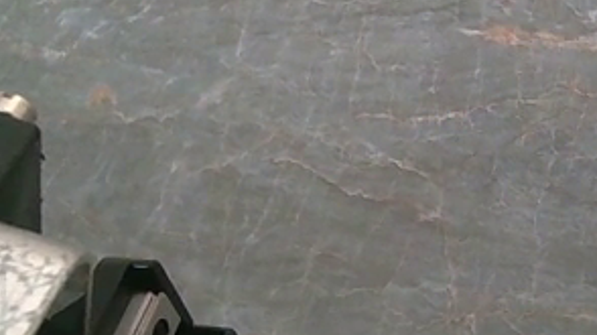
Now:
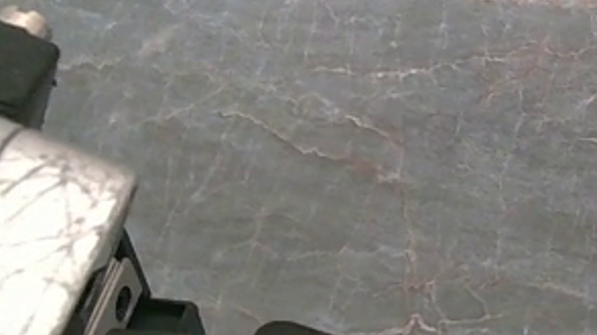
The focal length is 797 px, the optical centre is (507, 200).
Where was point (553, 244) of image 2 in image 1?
[586, 277]
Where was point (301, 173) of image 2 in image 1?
[348, 214]
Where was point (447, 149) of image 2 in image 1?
[484, 188]
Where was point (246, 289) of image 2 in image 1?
[298, 324]
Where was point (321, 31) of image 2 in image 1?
[364, 79]
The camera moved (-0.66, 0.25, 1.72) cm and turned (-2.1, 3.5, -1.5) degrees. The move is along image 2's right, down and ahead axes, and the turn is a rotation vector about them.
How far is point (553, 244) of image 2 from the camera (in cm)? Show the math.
Same point in image 1: (586, 277)
Lens distortion: small
Without the rotation = (586, 277) rotated by (2.1, -3.5, 1.5) degrees = (535, 249)
Parallax in x = 535 − 553 = -18 px
Pixels from centre = 535 − 507 = 28 px
Depth = (focal length × move right − pixels from centre × move ahead) ÷ parallax = (797 × (-0.66) − 28 × 1.72) ÷ (-18) = (-526.02 − 48.16) ÷ (-18) = -574.18 ÷ (-18) = 31.9 cm
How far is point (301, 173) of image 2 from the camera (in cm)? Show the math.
Same point in image 1: (348, 214)
Lens distortion: small
Without the rotation = (348, 214) rotated by (2.1, -3.5, 1.5) degrees = (297, 180)
Parallax in y = 180 − 173 = 7 px, too small to triangulate
Depth ≈ 35.9 cm
